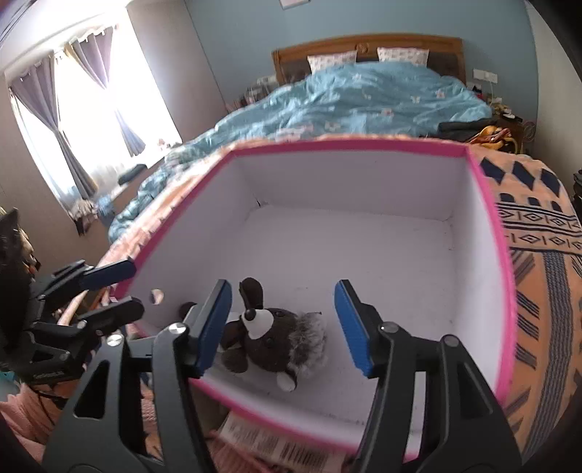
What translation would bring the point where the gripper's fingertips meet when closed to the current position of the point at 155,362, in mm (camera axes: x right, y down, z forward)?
(-42, 6, -75)

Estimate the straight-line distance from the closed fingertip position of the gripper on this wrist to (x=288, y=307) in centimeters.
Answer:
9.7

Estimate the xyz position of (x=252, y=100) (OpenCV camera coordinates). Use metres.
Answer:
(-0.316, -1.361, 2.069)

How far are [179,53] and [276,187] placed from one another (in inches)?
104.21

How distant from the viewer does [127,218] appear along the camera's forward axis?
0.869 metres

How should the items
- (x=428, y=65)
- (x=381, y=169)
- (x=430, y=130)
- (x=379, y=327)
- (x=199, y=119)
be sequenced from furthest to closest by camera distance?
1. (x=199, y=119)
2. (x=428, y=65)
3. (x=430, y=130)
4. (x=381, y=169)
5. (x=379, y=327)

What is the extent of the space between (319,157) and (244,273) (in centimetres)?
16.1

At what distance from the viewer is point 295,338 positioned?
0.158 meters

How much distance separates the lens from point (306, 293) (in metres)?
0.223

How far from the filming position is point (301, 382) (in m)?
0.160

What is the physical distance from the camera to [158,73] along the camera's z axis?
5.460 ft

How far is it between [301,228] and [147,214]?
425mm

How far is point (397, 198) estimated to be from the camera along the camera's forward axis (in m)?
0.235

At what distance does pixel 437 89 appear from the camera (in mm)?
950

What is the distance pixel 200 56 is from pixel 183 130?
98.0cm

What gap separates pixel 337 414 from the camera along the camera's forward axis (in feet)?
0.426

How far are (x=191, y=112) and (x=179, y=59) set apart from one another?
27.36 inches

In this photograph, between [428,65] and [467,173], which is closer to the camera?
[467,173]

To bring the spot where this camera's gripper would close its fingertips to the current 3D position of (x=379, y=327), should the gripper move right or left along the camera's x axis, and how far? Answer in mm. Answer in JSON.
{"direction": "right", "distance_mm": 36}

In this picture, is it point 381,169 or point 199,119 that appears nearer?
point 381,169

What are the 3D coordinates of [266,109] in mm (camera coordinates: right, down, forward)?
(-102, -778, 1303)

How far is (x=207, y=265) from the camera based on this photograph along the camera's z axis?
0.898 feet

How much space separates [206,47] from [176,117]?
3.228 feet

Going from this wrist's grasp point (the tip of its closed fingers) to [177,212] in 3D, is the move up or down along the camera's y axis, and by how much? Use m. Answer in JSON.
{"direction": "up", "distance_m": 0.055}

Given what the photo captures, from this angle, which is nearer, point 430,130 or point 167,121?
point 430,130

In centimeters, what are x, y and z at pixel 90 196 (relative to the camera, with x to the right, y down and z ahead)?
(-189.2, -33.1, 159.4)

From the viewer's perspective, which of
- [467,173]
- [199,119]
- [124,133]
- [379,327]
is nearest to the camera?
[379,327]
